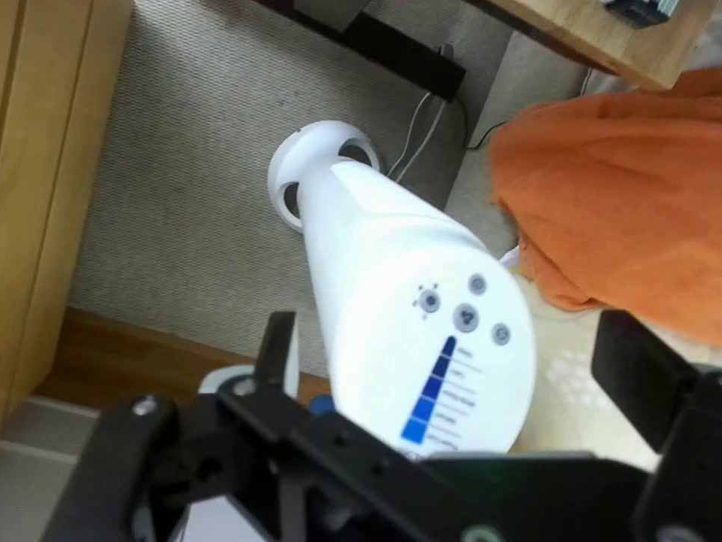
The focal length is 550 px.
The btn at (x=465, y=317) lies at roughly 32 centimeters from the camera.
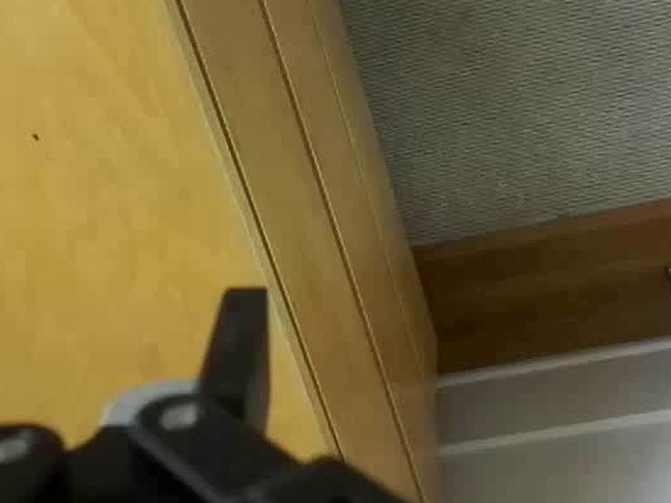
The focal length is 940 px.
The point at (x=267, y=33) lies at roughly 80 centimeters from the camera.
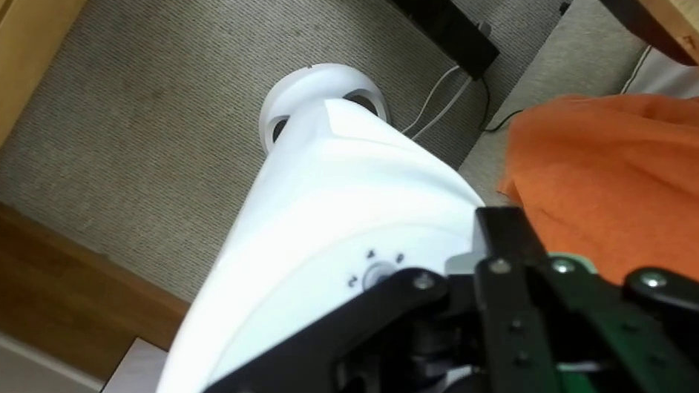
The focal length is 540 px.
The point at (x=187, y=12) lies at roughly 105 centimeters from the camera.
